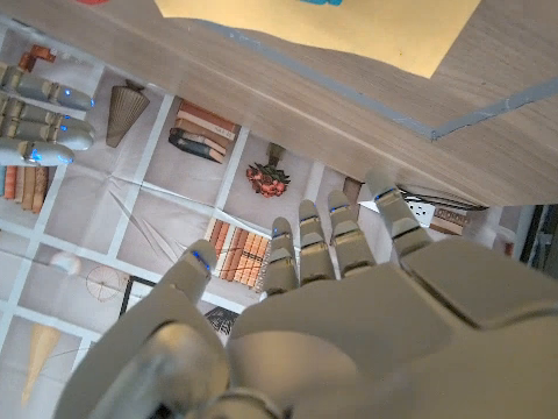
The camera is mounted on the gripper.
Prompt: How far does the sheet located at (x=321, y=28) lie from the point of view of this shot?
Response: 23.9 cm

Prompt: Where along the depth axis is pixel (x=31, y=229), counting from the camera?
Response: 43.3 cm

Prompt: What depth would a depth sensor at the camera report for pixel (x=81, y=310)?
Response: 44.0 cm

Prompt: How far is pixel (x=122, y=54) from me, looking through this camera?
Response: 39.7 cm

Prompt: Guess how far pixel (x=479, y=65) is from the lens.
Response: 24.3 cm

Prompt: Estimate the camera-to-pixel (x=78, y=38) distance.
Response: 39.4 cm

